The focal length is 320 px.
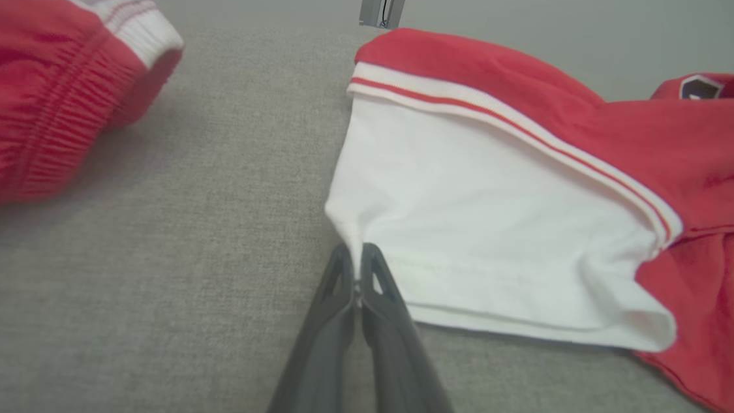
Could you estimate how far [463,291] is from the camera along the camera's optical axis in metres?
0.112

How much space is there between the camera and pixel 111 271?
0.096 m

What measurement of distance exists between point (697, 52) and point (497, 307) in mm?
864

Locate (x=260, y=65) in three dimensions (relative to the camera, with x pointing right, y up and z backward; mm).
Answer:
(-62, 83, -192)

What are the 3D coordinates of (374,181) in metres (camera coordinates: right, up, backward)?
(0.003, 0.010, -0.136)

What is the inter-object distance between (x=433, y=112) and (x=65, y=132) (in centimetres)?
14.6

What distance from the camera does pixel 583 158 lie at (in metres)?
0.147

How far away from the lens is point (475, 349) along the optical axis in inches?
4.07

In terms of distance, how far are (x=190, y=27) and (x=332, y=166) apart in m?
0.161

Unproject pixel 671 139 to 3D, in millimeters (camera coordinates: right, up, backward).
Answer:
(145, 32, -150)

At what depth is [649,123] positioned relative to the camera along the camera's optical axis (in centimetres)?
15.2

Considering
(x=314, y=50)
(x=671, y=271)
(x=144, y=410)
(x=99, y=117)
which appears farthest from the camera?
(x=314, y=50)

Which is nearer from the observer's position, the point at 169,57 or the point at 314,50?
the point at 169,57

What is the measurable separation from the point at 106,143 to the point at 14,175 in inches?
1.67

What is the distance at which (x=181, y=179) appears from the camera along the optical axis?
0.404 ft

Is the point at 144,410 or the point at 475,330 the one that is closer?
the point at 144,410

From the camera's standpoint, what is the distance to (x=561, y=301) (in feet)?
0.379

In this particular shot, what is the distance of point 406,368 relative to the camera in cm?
6.1

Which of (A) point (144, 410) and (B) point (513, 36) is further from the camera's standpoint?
(B) point (513, 36)

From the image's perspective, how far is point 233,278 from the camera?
0.102 m

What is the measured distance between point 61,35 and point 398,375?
12.8 cm

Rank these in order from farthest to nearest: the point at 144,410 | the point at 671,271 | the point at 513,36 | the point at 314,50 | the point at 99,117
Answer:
the point at 513,36 → the point at 314,50 → the point at 671,271 → the point at 99,117 → the point at 144,410

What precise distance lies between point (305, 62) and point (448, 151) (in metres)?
0.111
